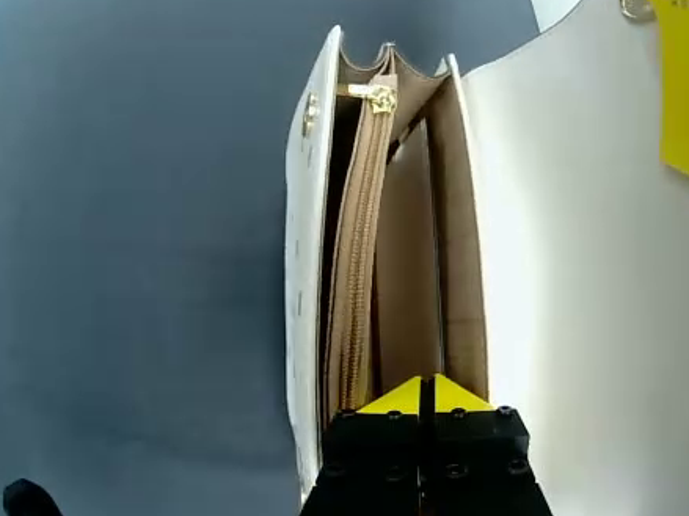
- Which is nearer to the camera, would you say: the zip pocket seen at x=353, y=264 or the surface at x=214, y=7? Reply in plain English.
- the zip pocket seen at x=353, y=264
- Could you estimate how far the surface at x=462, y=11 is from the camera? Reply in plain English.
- It's about 29.7 centimetres away.
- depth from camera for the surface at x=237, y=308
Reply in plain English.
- Somewhere near 20.6 centimetres.
